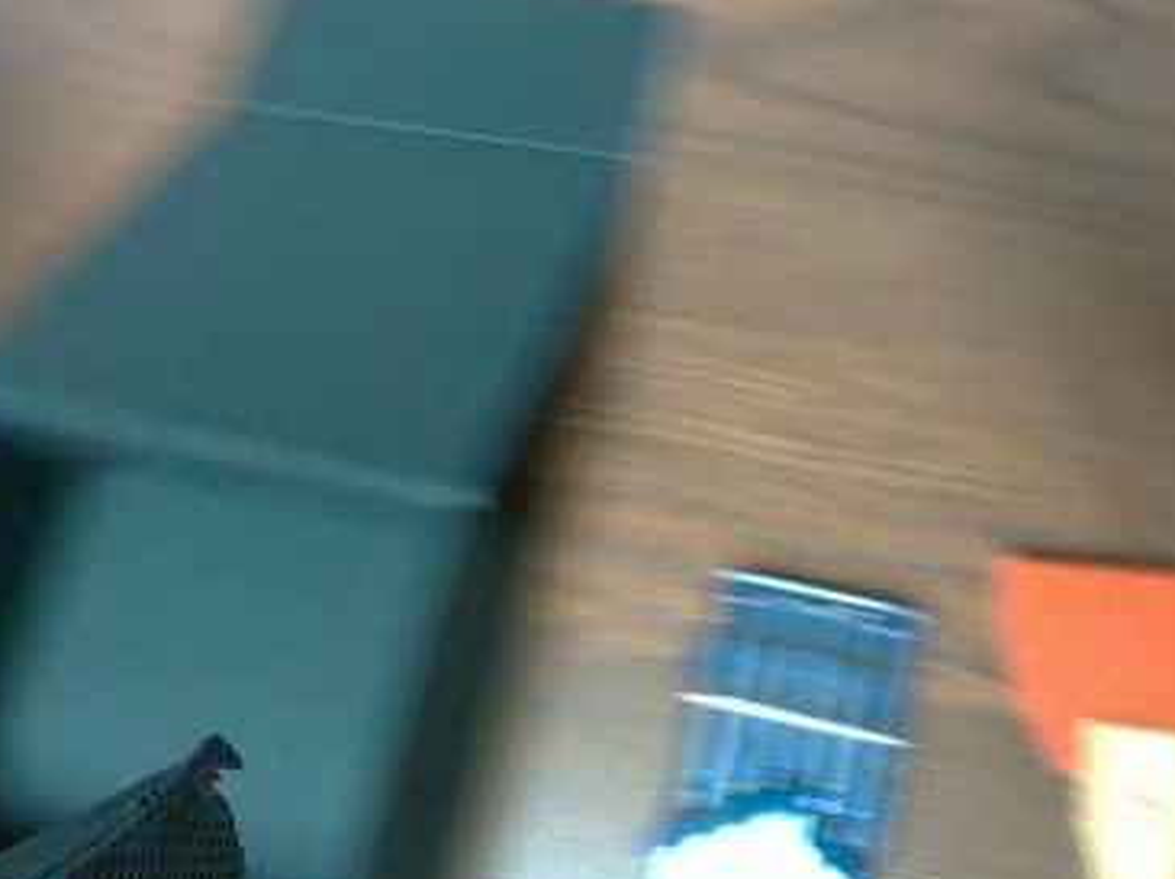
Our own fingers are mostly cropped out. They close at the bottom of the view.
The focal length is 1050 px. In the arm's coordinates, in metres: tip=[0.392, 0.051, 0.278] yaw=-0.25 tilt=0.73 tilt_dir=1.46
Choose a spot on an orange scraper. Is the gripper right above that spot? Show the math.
Orange scraper: at (1154, 648)
Going straight down, the gripper lands at: (831, 803)
Gap right in the picture ≈ 0.114 m
Gap up in the picture ≈ 0.052 m
Picture right, in the arm's axes = (cos(yaw), sin(yaw)) = (cos(-0.25), sin(-0.25)) = (0.969, -0.247)
Picture up, in the arm's axes = (-sin(yaw), cos(yaw)) = (0.247, 0.969)
Move = gap right × picture right + gap up × picture up = 0.114 × (0.969, -0.247) + 0.052 × (0.247, 0.969) = (0.123, 0.022) m
New position = tip + move = (0.392, 0.051) + (0.123, 0.022) = (0.515, 0.073) m
Length of the move = √(0.123² + 0.022²) = 0.125 m
Lined up (within 0.02 m)? 0.125 ≥ 0.02, so no
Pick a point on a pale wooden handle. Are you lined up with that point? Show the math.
Pale wooden handle: at (1137, 809)
Going straight down, the gripper lands at: (831, 803)
Gap right in the picture ≈ 0.104 m
Gap up in the picture ≈ -0.002 m
Picture right, in the arm's axes = (cos(yaw), sin(yaw)) = (cos(-0.25), sin(-0.25)) = (0.969, -0.247)
Picture up, in the arm's axes = (-sin(yaw), cos(yaw)) = (0.247, 0.969)
Move = gap right × picture right + gap up × picture up = 0.104 × (0.969, -0.247) + (-0.002) × (0.247, 0.969) = (0.100, -0.028) m
New position = tip + move = (0.392, 0.051) + (0.100, -0.028) = (0.492, 0.023) m
Length of the move = √(0.100² + (-0.028)²) = 0.104 m
Lined up (within 0.02 m)? 0.104 ≥ 0.02, so no
